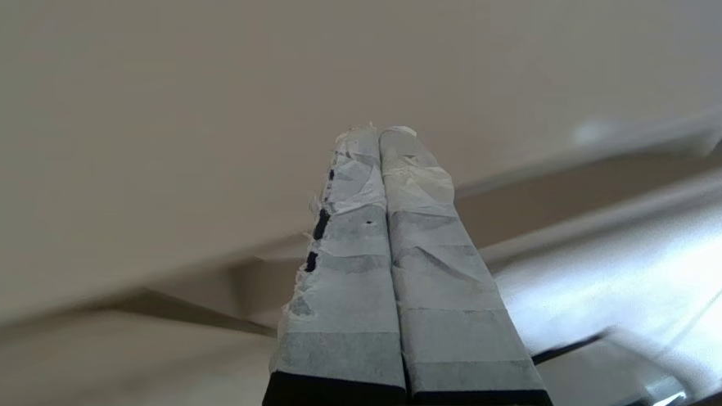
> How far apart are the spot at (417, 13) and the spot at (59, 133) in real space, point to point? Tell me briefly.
Measured point to point, the spot at (417, 13) and the spot at (59, 133) are 16.0cm apart.
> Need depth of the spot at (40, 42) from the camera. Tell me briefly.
The distance from the camera to the spot at (40, 42) is 21.6cm.
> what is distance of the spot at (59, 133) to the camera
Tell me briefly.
Seen from the camera, the spot at (59, 133) lies at a depth of 20.9cm.
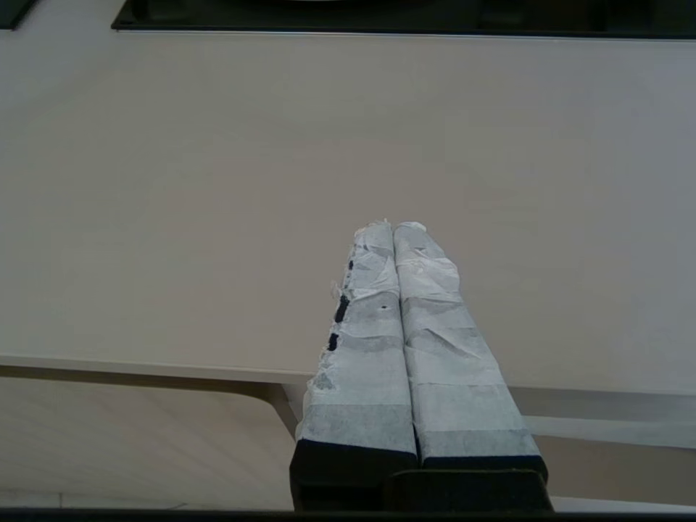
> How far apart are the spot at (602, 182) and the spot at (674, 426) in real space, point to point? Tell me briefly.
Measured point to point, the spot at (602, 182) and the spot at (674, 426) are 14.6cm apart.
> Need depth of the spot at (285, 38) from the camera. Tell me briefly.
The distance from the camera to the spot at (285, 38) is 38.1cm.
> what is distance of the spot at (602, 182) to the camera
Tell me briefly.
Seen from the camera, the spot at (602, 182) lies at a depth of 29.0cm.
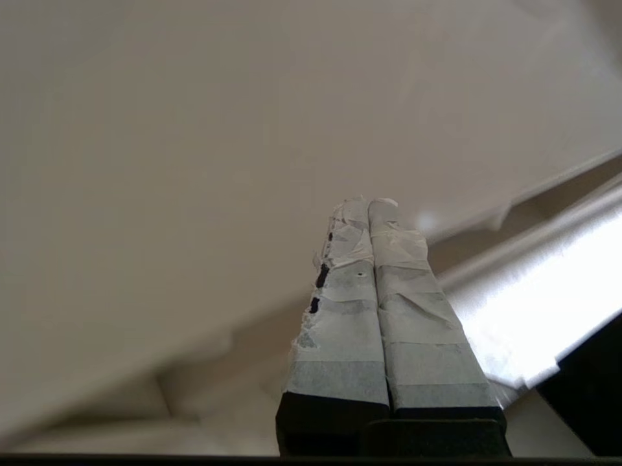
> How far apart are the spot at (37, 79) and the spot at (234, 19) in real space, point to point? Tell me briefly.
Measured point to point, the spot at (37, 79) and the spot at (234, 19) are 12.9cm apart.
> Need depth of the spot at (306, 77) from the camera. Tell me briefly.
The distance from the camera to the spot at (306, 77) is 28.4cm.
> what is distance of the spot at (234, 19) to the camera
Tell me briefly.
Seen from the camera, the spot at (234, 19) lies at a depth of 29.5cm.
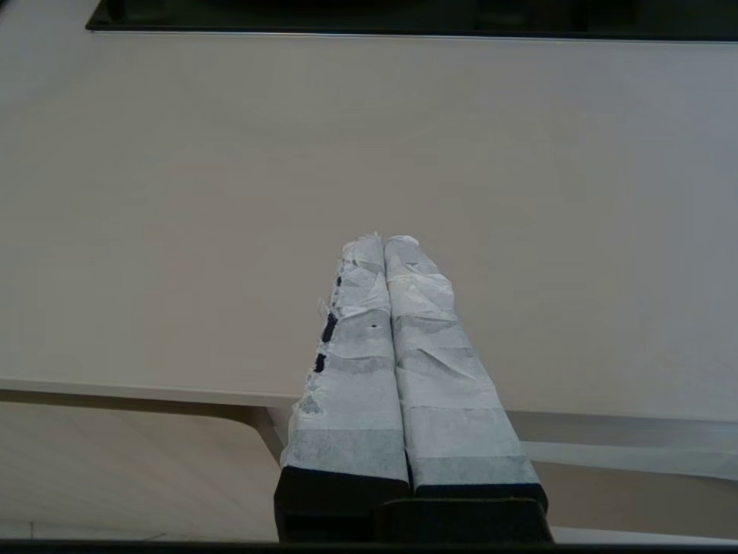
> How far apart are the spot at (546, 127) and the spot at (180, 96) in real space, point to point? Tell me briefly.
Measured point to point, the spot at (546, 127) and the spot at (180, 96) are 24.8cm apart.
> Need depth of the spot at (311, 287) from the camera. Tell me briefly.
The distance from the camera to the spot at (311, 287) is 26.2cm.
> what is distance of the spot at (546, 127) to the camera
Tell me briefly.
Seen from the camera, the spot at (546, 127) lies at a depth of 32.8cm.
